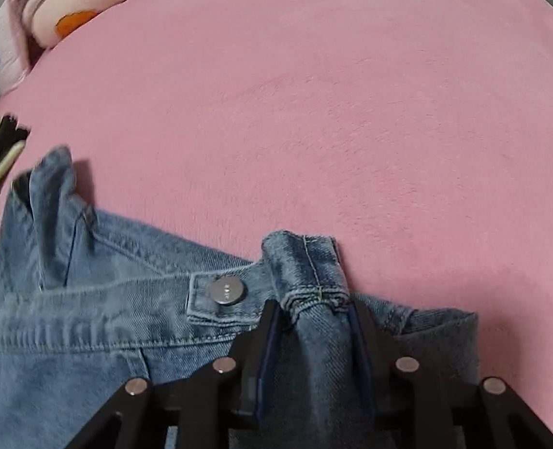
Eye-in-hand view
**Question:** What's the camera depth reading for the pink bed seen at [410, 92]?
A. 0.061 m
B. 0.169 m
C. 0.101 m
**Answer:** B. 0.169 m

**Question:** Tell me how far into the scene point [433, 54] sits, measured from the camera.
A. 0.645 m
B. 0.185 m
C. 0.099 m
D. 0.345 m
**Answer:** B. 0.185 m

**Question:** Of point [232, 42] and point [138, 239], which lies nearer to the camera?
A. point [232, 42]
B. point [138, 239]
**Answer:** B. point [138, 239]

**Question:** How much distance separates the camera from point [114, 144]?
A. 0.228 m
B. 0.434 m
**Answer:** A. 0.228 m

**Question:** From the camera, how far is point [391, 56]?
A. 0.084 m
B. 0.192 m
C. 0.127 m
**Answer:** B. 0.192 m

